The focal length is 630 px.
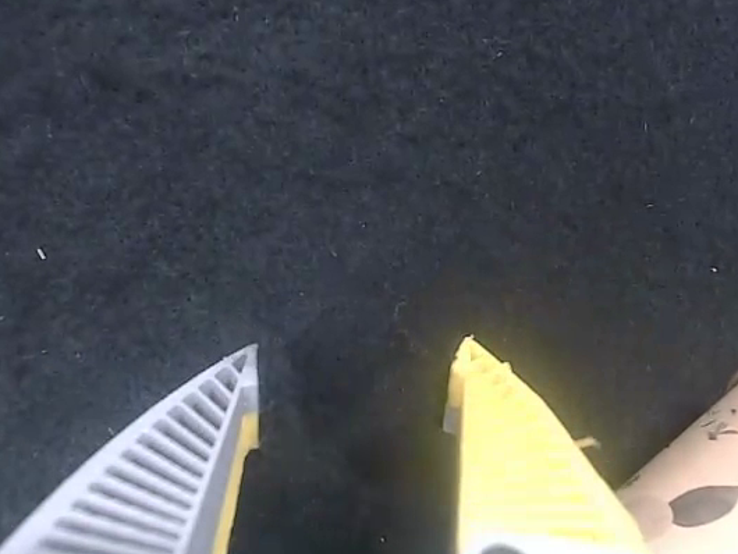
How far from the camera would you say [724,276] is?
0.644 ft

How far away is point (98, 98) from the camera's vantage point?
141 mm

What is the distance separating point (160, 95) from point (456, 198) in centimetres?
7.8

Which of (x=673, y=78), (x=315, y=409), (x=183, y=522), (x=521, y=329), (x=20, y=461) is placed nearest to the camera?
(x=183, y=522)

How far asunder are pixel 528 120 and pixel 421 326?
66 mm

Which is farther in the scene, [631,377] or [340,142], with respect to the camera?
[631,377]

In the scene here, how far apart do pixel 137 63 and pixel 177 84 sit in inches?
0.39

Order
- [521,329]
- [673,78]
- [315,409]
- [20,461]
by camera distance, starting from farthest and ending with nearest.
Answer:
[673,78] → [521,329] → [315,409] → [20,461]

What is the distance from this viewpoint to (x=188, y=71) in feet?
0.49

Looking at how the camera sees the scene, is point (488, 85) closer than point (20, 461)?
No

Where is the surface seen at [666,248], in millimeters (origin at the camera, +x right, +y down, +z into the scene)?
(86, -8, 190)

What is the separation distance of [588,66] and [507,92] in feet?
0.10

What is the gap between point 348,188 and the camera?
15.9 cm

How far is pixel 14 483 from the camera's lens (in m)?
0.13

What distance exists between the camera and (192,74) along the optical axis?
5.86 inches

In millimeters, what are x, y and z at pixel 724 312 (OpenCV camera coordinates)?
(105, 10, 195)

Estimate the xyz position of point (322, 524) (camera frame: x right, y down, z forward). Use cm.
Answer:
(-1.1, 5.8, 14.8)

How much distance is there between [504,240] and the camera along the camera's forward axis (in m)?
0.17

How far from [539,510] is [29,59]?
0.448ft

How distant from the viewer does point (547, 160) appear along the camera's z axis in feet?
0.59

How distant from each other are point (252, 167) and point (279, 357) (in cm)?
4.6

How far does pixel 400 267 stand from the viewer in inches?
6.34

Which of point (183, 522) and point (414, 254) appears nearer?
point (183, 522)
